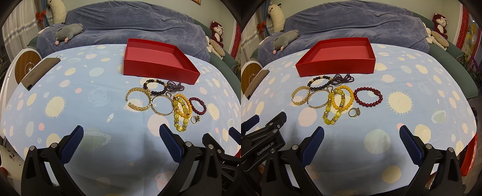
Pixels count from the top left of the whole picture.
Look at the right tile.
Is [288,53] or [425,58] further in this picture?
[288,53]

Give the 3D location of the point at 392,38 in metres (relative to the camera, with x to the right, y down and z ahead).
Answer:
(0.312, -0.660, 0.771)

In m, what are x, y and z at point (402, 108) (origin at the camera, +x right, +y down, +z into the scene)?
(0.092, 0.015, 0.200)

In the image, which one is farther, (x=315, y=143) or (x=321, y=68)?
(x=321, y=68)

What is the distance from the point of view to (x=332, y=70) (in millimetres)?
249

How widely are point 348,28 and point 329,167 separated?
1.228 meters

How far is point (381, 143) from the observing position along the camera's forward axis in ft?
0.504

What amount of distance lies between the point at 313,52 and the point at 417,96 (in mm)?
420

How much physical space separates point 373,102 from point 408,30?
1.248 m

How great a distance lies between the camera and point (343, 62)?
0.754 ft

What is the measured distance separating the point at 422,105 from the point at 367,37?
0.846 metres

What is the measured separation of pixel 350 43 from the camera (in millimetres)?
386

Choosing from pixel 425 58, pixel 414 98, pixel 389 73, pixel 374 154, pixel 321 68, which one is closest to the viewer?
pixel 374 154

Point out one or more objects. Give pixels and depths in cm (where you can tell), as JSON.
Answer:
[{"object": "ring", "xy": [354, 112]}, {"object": "gold cuff", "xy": [300, 96], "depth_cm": 20.8}, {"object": "thin bangle", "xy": [318, 99]}, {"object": "dark bead bracelet", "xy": [319, 83]}, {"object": "red bead bracelet", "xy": [368, 96]}, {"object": "empty red box", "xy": [337, 66], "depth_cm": 23.9}]

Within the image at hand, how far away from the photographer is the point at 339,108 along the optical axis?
0.184m

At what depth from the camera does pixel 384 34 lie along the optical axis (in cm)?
77.4

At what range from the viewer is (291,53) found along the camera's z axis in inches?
27.35

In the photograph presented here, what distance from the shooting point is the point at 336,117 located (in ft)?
0.582
